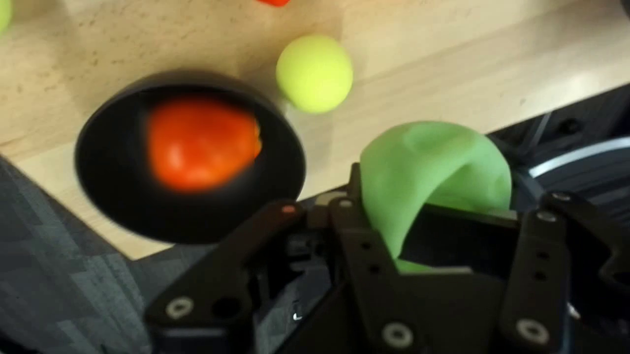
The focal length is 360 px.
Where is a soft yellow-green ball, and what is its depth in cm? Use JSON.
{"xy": [313, 69], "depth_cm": 25.3}
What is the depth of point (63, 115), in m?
0.29
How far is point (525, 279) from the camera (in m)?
0.08
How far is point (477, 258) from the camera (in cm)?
12.6
